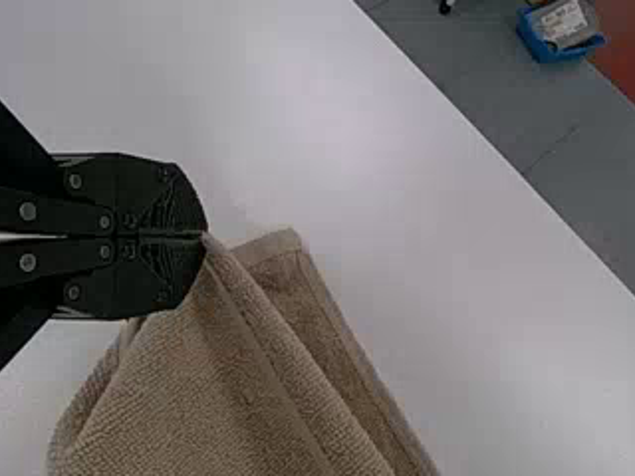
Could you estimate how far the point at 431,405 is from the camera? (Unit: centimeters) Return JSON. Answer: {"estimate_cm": 25.0}
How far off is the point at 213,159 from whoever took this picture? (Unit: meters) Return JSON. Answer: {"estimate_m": 0.285}
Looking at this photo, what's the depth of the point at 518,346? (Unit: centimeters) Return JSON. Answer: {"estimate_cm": 27.3}
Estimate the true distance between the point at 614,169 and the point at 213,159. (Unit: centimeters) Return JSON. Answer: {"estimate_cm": 167.9}
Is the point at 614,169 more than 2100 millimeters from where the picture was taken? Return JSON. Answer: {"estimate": false}
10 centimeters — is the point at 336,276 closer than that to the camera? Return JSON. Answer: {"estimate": false}
